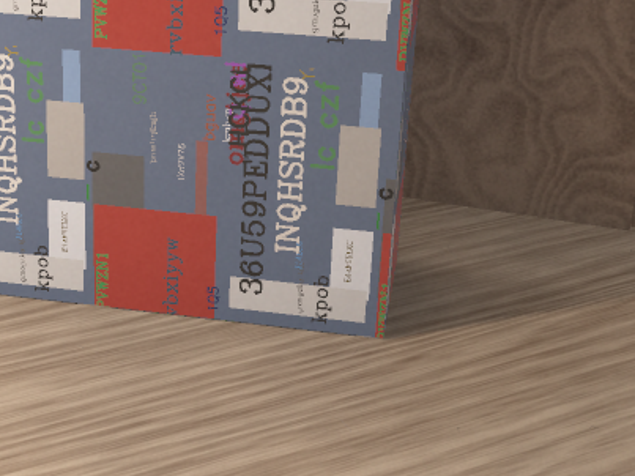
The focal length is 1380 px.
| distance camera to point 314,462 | 38 cm. |
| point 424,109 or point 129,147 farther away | Point 424,109. |
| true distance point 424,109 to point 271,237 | 13 cm. |
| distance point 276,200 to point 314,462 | 9 cm. |
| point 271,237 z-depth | 43 cm. |
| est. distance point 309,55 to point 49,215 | 10 cm. |
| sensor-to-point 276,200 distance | 43 cm. |
